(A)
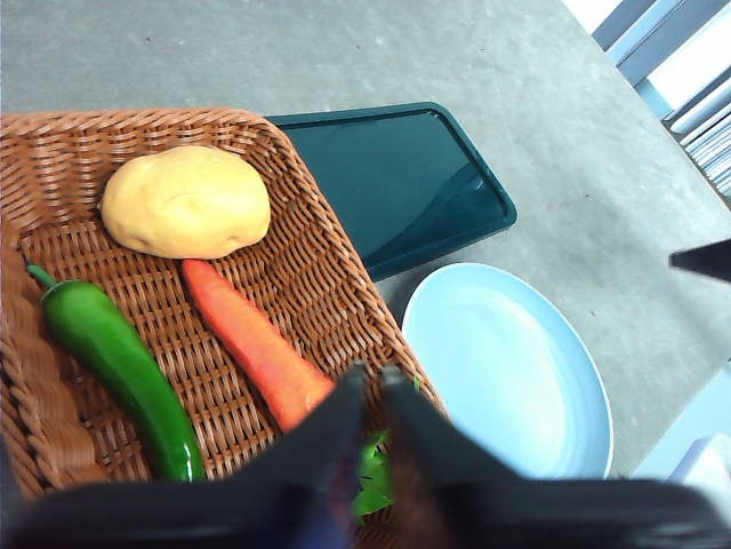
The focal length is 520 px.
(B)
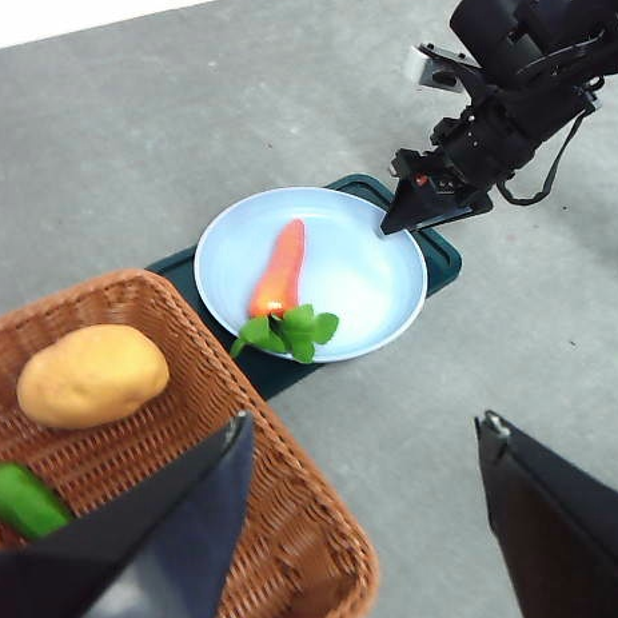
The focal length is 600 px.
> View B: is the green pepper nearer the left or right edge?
Left.
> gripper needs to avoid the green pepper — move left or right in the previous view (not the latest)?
Right.
